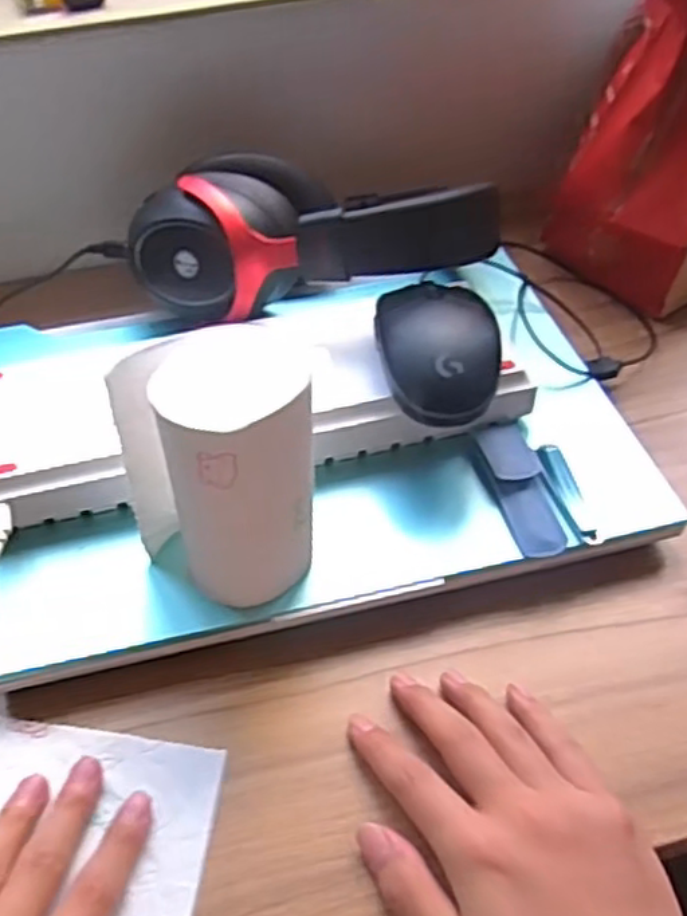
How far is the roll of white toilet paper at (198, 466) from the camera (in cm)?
38.4
